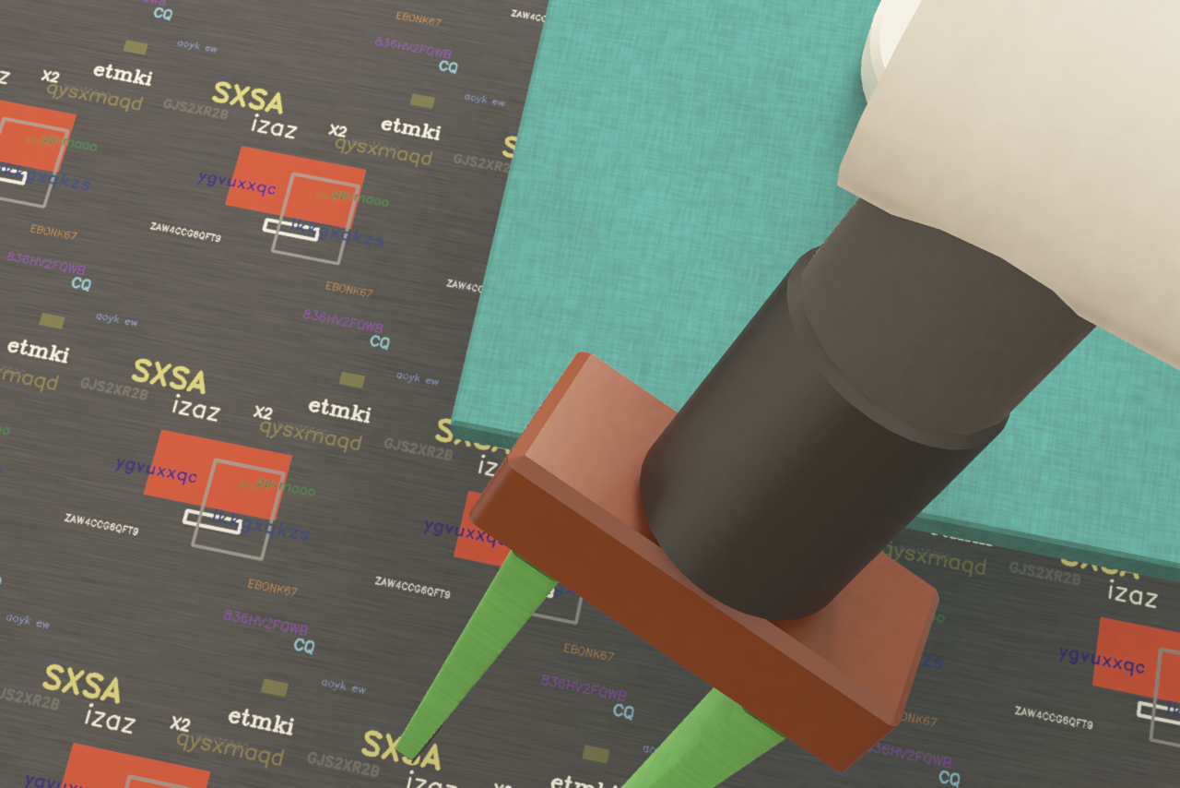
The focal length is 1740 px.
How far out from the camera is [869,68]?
2.680ft

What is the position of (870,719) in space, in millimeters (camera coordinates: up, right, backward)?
(-81, 70, -433)

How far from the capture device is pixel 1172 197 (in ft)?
1.03

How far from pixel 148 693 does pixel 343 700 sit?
7.23 inches

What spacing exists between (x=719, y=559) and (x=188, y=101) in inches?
59.22

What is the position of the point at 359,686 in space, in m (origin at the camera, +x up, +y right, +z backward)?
(-0.276, -0.217, -1.639)

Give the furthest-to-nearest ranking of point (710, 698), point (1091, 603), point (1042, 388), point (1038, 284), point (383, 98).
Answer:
point (383, 98)
point (1091, 603)
point (1042, 388)
point (710, 698)
point (1038, 284)

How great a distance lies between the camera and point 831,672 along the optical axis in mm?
432

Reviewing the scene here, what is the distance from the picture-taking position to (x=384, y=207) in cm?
177.6

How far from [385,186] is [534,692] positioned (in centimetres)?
53.8

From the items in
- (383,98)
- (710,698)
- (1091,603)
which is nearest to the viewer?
(710,698)

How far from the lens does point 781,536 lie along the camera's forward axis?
0.40 m

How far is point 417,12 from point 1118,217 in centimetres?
158.8

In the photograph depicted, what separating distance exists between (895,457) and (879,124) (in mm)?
84

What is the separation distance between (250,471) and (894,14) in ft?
3.40

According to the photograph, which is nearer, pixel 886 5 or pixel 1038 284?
pixel 1038 284

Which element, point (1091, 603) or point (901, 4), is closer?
point (901, 4)

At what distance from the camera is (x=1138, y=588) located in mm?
1668

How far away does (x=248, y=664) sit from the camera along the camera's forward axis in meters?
1.65

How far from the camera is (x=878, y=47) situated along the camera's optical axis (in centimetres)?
81.0

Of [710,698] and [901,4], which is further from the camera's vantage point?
[901,4]

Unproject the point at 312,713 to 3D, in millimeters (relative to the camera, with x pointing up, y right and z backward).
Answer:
(-300, -260, -1632)

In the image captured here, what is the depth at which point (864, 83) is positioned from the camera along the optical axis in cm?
83.3
